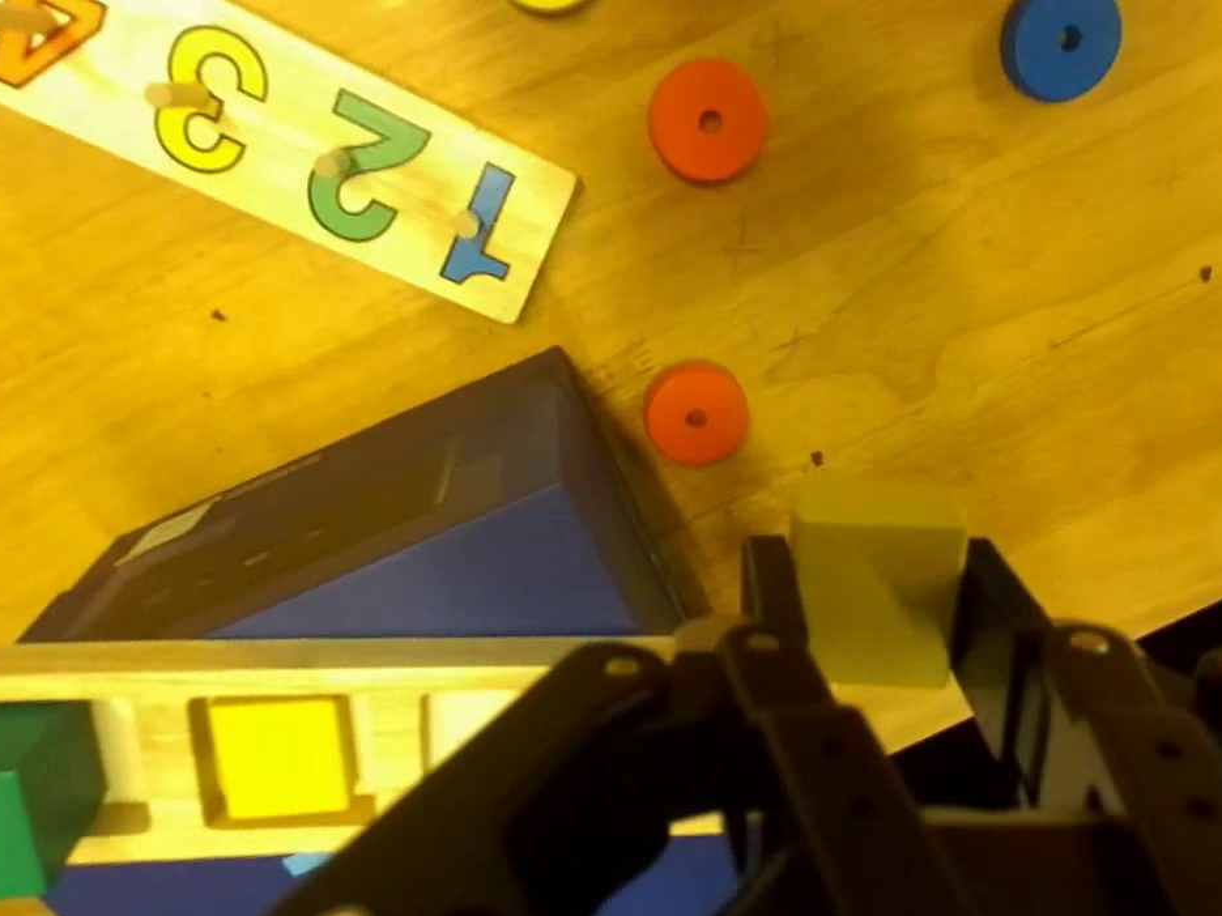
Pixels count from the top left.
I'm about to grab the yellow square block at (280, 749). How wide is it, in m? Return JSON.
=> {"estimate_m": 0.030}
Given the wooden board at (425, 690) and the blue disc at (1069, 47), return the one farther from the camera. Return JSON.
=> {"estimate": "blue disc"}
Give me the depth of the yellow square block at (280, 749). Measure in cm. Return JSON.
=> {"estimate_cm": 22.5}
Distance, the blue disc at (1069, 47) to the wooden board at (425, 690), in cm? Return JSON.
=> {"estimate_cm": 27.7}
